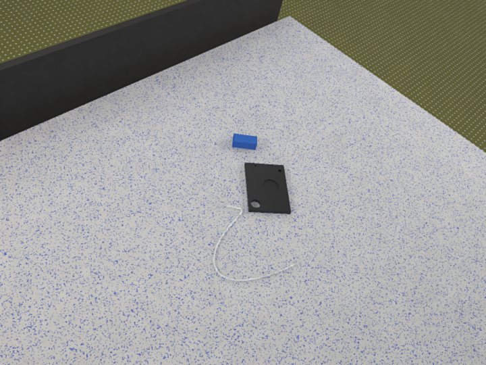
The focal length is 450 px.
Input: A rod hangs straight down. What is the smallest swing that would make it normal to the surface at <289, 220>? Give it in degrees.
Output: 0
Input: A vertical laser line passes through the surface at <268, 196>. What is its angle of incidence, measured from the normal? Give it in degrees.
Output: 2
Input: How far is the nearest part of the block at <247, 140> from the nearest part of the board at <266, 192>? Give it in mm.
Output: 49
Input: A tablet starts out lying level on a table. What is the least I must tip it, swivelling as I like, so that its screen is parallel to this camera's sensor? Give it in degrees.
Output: 40
